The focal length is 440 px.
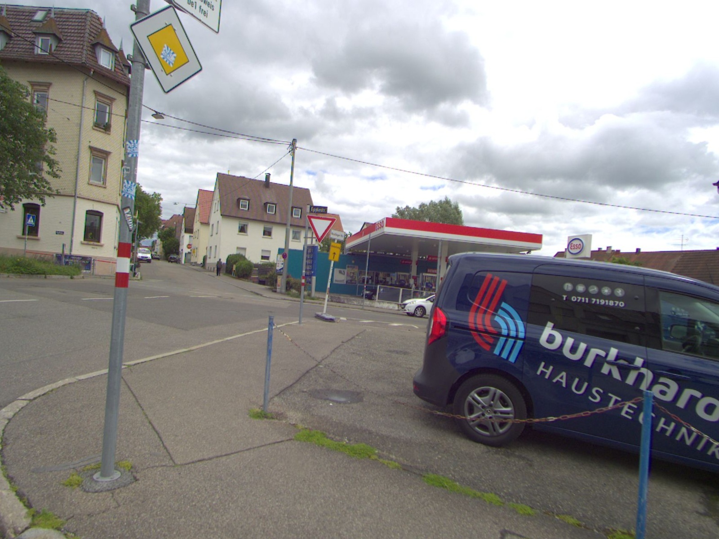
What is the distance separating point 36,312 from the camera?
27.6ft

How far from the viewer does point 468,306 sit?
4363 millimetres

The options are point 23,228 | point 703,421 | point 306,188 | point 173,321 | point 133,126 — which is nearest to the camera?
point 133,126

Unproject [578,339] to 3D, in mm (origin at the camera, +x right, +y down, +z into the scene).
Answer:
(1916, 594, 4001)

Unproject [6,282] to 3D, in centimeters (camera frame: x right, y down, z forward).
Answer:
(-1109, 38, 1329)

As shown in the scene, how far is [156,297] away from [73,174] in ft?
51.7

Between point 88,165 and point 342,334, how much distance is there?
23.7 meters

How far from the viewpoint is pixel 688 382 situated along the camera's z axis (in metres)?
3.72

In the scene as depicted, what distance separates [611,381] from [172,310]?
10.8m

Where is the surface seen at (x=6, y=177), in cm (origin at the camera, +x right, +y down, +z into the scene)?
(-1366, -344, 1648)

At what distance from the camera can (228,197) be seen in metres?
53.5

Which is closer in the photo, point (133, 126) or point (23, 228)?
point (133, 126)

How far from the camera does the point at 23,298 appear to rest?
1007 centimetres

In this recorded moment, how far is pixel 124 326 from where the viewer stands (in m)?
8.33

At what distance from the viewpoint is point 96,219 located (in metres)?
27.2

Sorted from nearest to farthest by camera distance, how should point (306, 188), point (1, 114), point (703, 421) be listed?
point (703, 421), point (1, 114), point (306, 188)

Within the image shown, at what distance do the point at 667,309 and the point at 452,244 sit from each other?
28897 millimetres

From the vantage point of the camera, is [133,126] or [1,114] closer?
[133,126]

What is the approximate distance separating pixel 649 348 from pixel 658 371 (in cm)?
19

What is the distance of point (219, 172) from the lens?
55947 mm

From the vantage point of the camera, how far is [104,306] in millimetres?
10789

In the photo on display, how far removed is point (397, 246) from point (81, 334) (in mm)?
32124

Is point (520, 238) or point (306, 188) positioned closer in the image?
point (520, 238)
